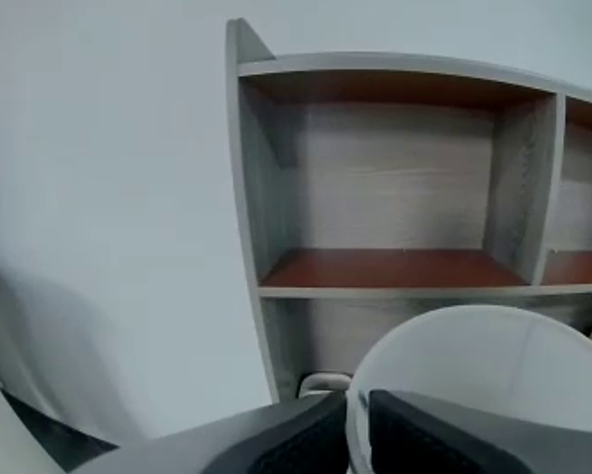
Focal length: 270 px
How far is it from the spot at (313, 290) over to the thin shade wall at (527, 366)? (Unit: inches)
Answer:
7.7in.
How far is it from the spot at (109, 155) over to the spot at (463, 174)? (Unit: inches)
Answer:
22.3in.
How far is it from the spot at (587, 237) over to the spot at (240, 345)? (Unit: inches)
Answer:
25.7in.
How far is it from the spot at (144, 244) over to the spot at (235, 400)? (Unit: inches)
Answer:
14.3in.
